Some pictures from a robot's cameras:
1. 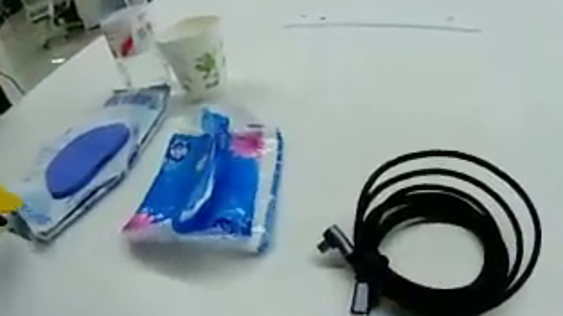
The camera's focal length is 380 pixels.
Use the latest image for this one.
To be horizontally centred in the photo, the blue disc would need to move right.
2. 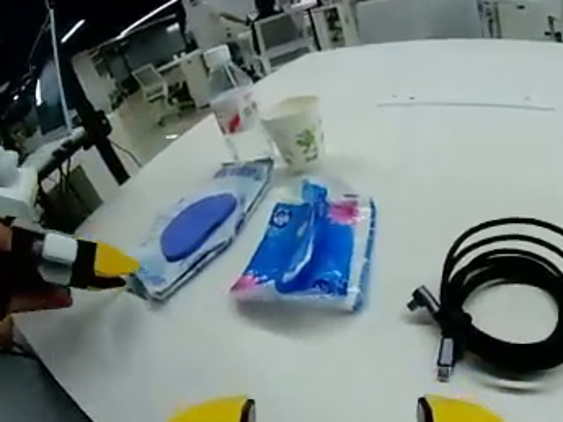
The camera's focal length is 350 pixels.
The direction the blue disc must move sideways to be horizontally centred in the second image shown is right.
